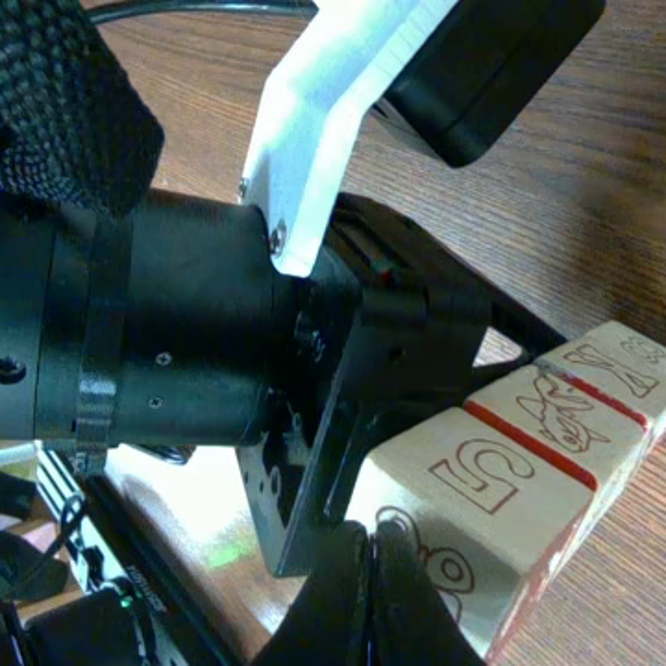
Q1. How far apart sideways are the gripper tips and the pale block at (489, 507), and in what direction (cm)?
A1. Right: 1.8 centimeters.

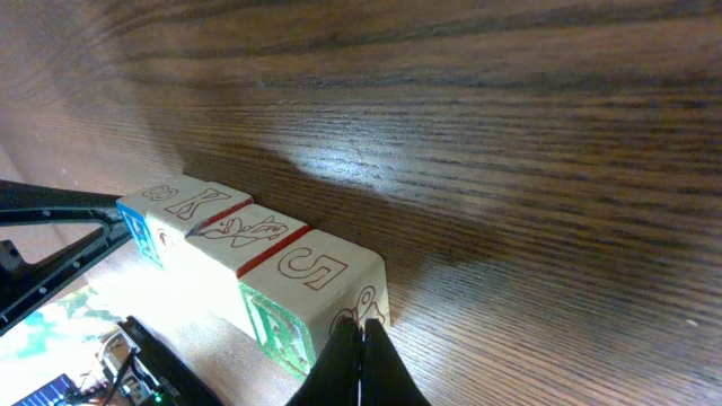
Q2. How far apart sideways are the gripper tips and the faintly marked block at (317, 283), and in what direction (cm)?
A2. Left: 1.0 centimeters.

